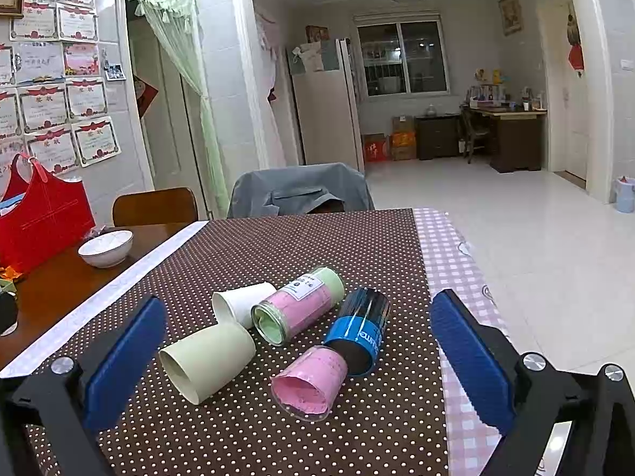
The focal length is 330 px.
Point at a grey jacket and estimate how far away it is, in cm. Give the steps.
Position in the image: (298, 191)
Edge pixels: (230, 194), (367, 185)
Apparent size = sqrt((367 - 230)^2 + (194 - 185)^2) = 137 px
True size ≈ 50.4 cm
Depth = focal length * true size / apparent size = 330 * 50.4 / 137 = 121.4 cm
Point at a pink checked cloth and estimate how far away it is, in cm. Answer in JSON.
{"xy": [449, 257], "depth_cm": 58.0}
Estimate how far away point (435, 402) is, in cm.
28.3
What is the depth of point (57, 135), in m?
1.122
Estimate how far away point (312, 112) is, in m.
3.985
